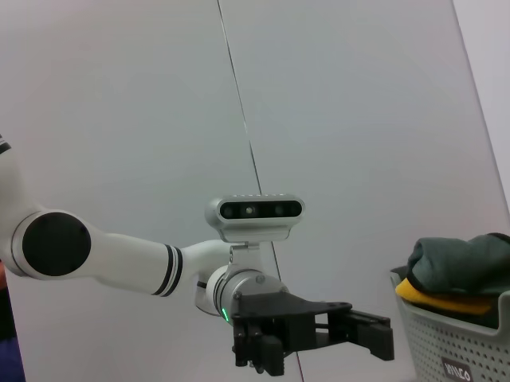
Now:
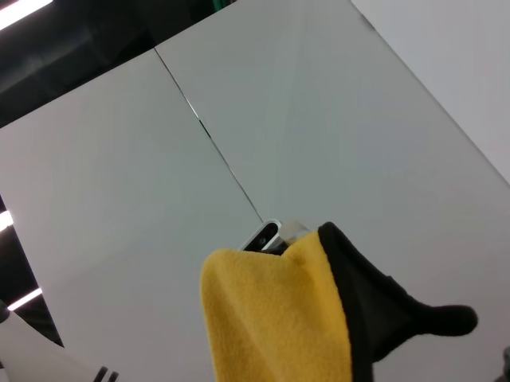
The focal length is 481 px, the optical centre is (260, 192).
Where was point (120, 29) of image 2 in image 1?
out of view
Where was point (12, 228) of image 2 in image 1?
out of view
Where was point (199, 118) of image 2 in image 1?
out of view
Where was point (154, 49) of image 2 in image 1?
out of view
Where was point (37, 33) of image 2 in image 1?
out of view
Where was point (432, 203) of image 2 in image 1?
[395, 95]
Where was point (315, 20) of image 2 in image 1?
out of view
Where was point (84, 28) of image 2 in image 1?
out of view
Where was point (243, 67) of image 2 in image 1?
out of view
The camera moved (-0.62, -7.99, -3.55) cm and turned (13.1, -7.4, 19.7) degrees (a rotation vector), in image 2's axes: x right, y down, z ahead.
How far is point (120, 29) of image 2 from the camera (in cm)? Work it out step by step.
Match in image 1: out of view, so can't triangulate
Depth by eye ≈ 238.3 cm
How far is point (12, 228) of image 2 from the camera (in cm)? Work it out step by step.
Match in image 1: out of view, so can't triangulate
Depth by eye ≈ 85.2 cm
